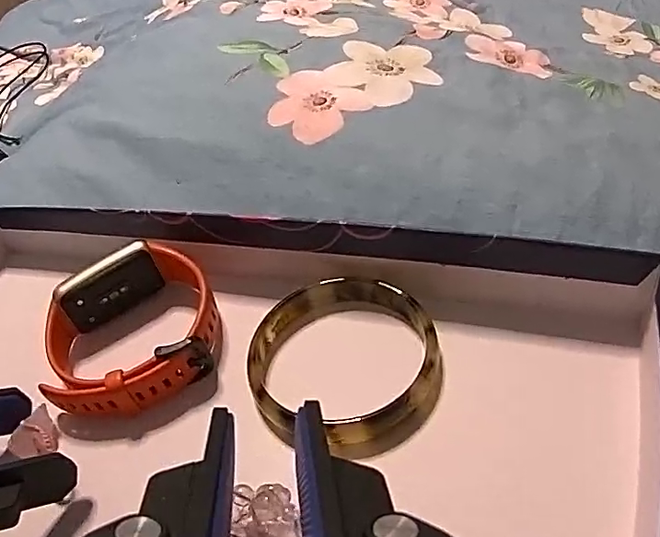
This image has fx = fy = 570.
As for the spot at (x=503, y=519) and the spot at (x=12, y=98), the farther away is the spot at (x=12, y=98).
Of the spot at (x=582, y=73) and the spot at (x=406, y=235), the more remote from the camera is the spot at (x=582, y=73).
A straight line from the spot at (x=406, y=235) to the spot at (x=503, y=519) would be 93 millimeters long.
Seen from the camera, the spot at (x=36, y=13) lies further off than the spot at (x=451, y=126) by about 611 millimeters.
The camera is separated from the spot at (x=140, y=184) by 416 millimeters.
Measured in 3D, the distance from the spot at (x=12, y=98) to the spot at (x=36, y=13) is 434 millimeters.
